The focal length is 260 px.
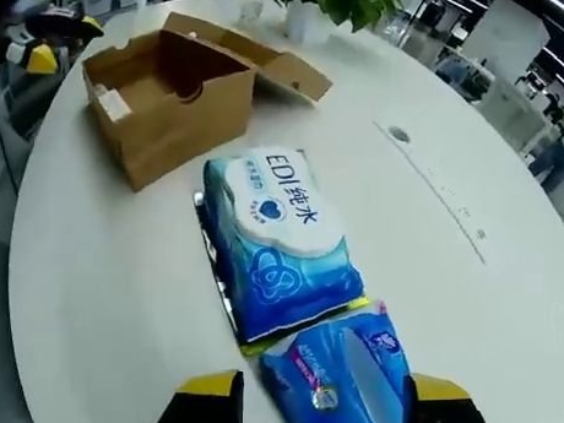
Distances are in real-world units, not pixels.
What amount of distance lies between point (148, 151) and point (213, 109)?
0.256 feet

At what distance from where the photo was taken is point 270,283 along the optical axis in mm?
153

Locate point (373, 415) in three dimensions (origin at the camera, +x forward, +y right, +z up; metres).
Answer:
(0.106, 0.048, -0.114)

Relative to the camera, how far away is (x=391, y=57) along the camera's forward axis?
2.485 ft

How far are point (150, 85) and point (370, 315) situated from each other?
47.2 cm

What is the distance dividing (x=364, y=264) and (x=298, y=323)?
0.337 feet

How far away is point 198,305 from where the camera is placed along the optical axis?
19.3cm

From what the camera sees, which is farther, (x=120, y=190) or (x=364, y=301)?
(x=120, y=190)

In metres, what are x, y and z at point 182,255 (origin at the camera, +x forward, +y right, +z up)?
(0.216, -0.089, -0.036)

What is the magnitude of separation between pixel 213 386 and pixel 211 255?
14.7 cm

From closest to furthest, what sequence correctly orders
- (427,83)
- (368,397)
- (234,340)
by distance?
(368,397)
(234,340)
(427,83)

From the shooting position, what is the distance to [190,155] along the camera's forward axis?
0.908ft

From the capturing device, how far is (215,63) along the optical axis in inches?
11.46

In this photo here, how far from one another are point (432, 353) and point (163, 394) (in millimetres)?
244

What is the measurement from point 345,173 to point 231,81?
173 millimetres

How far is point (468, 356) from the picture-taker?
0.19m

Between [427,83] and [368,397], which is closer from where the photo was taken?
[368,397]

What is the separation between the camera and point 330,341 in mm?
134

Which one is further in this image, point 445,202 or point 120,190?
point 445,202

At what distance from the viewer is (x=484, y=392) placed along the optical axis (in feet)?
0.54

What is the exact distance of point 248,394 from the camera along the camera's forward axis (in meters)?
0.16

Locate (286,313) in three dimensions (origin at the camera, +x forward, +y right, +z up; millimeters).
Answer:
(158, 2, -65)

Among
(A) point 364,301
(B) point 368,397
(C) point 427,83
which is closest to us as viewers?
(B) point 368,397
